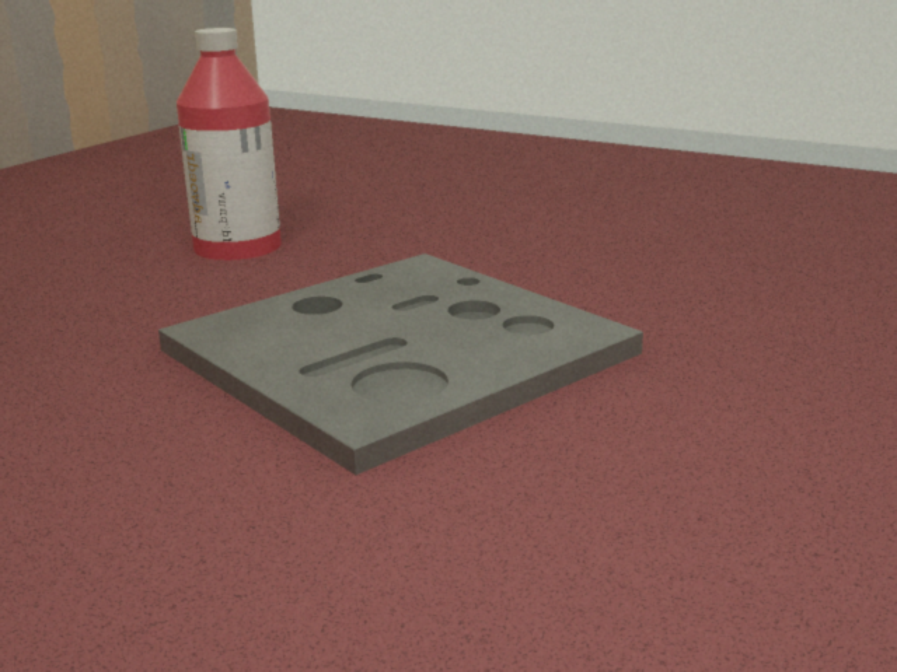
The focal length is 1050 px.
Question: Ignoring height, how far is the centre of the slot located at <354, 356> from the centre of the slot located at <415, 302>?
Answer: 9cm

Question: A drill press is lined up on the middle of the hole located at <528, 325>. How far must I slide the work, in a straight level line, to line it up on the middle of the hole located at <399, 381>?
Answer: 11cm

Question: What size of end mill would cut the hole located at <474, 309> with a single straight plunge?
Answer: 3cm

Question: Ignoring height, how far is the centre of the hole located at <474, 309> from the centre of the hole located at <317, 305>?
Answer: 10cm

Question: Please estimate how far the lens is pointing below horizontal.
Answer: 23 deg

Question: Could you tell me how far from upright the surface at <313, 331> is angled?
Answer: 90 deg

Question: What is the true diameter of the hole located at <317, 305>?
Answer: 3cm

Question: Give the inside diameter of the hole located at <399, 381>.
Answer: 5cm

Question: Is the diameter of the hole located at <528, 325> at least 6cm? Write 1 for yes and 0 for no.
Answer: 0

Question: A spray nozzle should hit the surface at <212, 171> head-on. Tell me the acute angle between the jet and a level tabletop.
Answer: 0 deg

